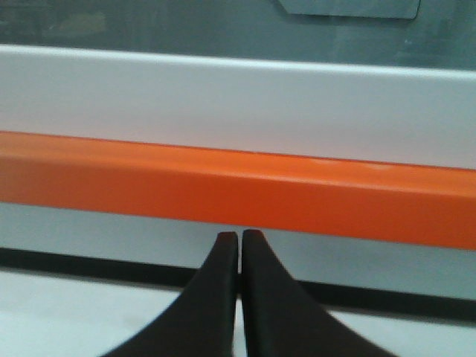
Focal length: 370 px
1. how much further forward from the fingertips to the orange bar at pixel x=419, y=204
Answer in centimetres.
2.6 cm.
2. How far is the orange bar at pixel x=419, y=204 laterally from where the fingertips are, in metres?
Right: 0.069 m.
